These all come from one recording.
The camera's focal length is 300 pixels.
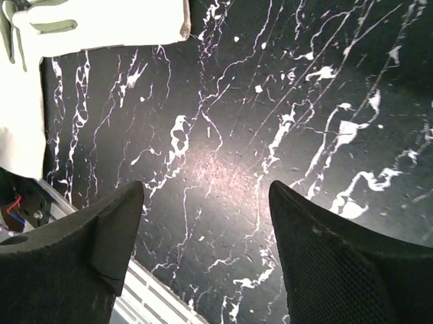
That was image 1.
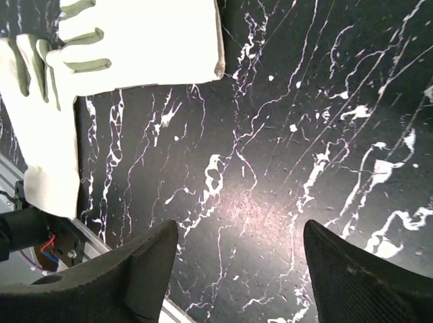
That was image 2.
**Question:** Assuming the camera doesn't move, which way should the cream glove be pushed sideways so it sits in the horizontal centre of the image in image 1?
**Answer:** Right.

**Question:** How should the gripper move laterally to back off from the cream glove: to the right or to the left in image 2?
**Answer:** Right.

